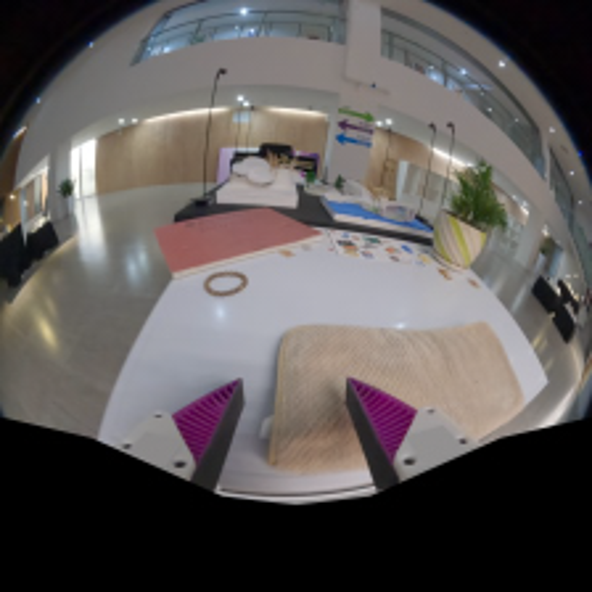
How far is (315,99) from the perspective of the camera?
320.2 cm

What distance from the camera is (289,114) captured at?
4179 mm

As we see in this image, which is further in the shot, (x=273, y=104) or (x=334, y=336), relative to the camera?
(x=273, y=104)

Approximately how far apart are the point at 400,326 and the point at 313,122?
574.0 cm

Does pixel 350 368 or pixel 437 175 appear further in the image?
pixel 437 175

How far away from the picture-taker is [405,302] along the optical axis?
0.395 m

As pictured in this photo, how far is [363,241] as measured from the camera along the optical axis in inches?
23.86

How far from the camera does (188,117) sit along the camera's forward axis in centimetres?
387.2

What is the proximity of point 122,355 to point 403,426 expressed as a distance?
1.491 metres

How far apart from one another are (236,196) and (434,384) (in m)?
0.913

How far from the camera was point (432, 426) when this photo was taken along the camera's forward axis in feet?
0.254

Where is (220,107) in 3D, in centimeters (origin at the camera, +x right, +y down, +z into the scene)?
(-176.5, -438.5, 377.1)

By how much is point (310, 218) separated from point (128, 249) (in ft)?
7.648

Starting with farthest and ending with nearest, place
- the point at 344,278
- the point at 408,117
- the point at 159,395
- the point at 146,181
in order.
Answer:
the point at 146,181, the point at 408,117, the point at 344,278, the point at 159,395

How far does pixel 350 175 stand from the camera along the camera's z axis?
3201mm

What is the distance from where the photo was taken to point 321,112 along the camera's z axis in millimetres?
3987

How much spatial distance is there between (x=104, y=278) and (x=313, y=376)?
2.280m

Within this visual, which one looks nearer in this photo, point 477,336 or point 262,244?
point 477,336

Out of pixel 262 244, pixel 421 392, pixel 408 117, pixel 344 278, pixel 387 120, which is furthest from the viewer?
pixel 387 120

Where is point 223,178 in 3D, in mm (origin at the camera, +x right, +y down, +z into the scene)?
(-1773, -2834, 4908)

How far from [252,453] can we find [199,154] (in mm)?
6115

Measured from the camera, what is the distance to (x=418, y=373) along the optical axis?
0.247 metres

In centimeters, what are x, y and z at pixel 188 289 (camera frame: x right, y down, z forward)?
(-17.5, -0.9, 34.8)
